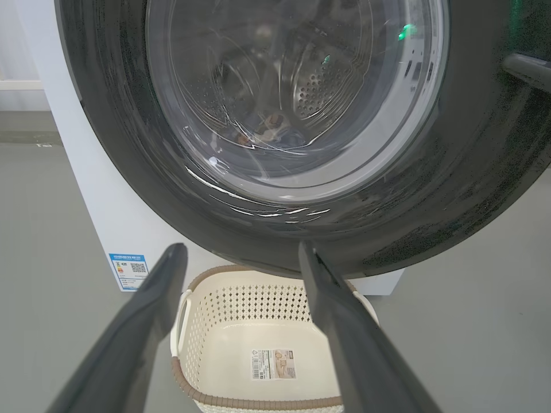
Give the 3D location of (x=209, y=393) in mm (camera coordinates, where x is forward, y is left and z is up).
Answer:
(454, 108, -306)

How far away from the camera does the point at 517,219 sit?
0.954 meters

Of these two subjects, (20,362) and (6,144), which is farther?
(6,144)

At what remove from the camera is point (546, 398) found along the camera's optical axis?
509 millimetres

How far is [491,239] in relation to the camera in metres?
0.857

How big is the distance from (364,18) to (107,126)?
1.132ft

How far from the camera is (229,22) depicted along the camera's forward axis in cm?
33.7

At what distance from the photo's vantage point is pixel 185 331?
41.3cm

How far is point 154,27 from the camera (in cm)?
31.0

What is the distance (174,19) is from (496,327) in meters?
0.814

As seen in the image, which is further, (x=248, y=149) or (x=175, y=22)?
(x=248, y=149)

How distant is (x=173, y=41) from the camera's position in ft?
1.080

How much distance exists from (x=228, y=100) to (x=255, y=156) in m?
0.088

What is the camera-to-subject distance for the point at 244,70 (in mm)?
371

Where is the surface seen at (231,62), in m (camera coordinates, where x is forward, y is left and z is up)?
(0.363, 0.058, 0.191)

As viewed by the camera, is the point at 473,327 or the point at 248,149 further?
the point at 473,327

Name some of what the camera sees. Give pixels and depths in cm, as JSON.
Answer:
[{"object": "steel drum", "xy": [320, 86], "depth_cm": 38.9}, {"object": "clothes", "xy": [267, 131], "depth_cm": 42.0}]

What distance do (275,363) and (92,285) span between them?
0.425 meters
